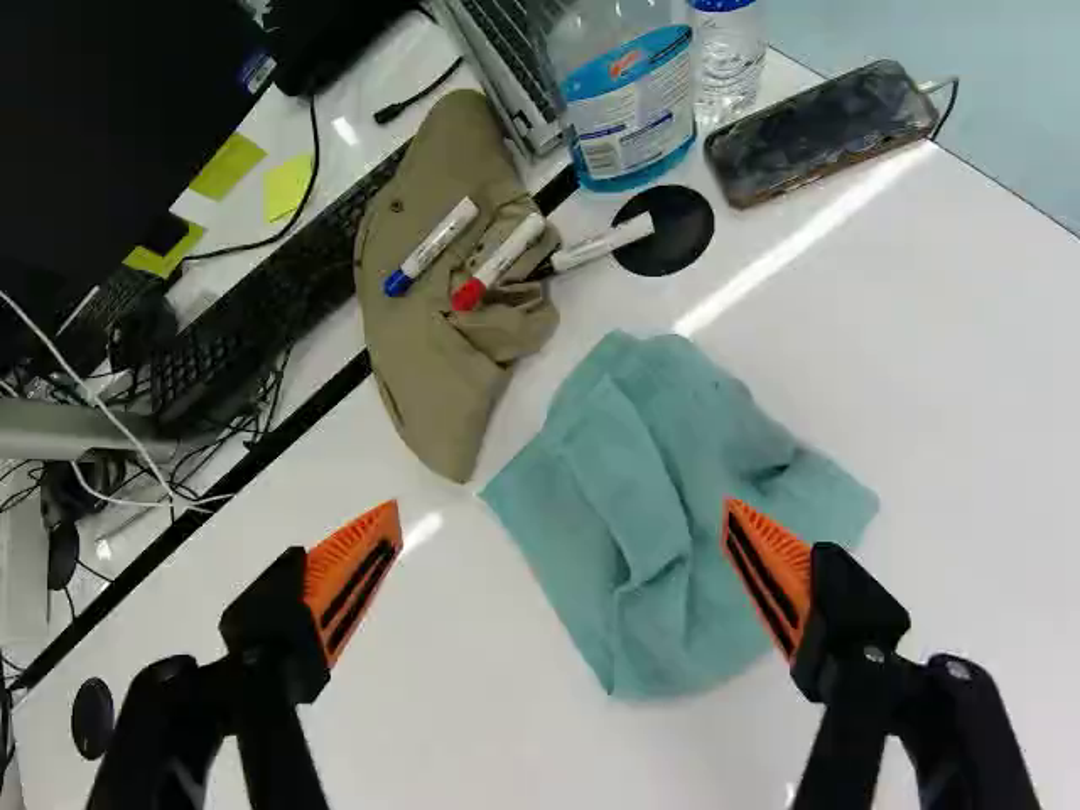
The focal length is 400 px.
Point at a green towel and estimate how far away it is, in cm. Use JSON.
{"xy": [650, 525], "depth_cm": 26.3}
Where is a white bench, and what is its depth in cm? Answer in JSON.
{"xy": [458, 728], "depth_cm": 31.9}
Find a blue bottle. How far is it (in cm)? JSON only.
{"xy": [628, 110], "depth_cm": 30.1}
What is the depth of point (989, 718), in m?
0.086
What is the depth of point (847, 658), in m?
0.102
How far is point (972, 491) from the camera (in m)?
0.250
